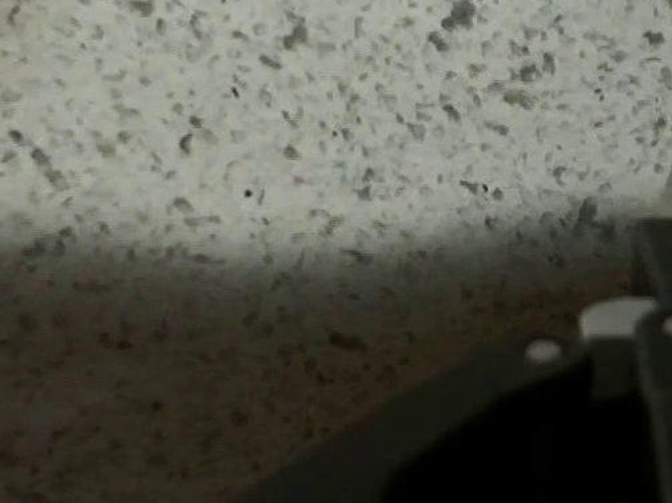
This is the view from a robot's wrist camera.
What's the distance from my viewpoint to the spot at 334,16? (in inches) 9.7 inches.
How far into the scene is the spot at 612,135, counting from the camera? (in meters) 0.266 meters.
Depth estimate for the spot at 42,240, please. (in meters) 0.264 meters.
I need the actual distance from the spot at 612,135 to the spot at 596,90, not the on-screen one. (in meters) 0.015 meters.
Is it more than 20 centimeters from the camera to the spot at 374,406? Yep.
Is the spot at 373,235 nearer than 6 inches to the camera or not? Nope.
